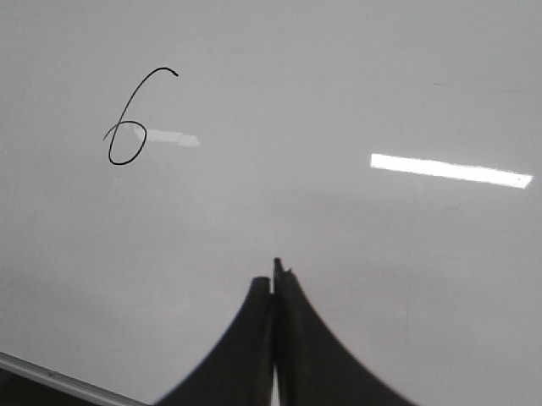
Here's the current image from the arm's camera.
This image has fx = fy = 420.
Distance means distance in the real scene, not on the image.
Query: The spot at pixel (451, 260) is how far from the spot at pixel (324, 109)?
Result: about 6.5 in
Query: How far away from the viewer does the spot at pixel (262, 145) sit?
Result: about 15.3 in
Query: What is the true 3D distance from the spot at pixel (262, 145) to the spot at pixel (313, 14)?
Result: about 4.9 in
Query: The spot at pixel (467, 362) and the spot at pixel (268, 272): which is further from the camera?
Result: the spot at pixel (268, 272)
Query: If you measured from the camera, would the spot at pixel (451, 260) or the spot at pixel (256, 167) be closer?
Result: the spot at pixel (451, 260)
